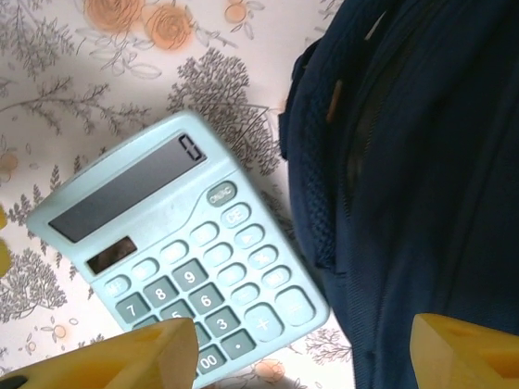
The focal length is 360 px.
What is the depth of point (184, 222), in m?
0.20
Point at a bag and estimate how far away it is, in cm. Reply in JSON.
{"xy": [463, 158], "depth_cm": 13.6}
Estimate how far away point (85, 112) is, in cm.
23.3
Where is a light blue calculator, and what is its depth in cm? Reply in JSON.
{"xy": [185, 251], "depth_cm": 20.5}
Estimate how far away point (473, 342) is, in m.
0.07
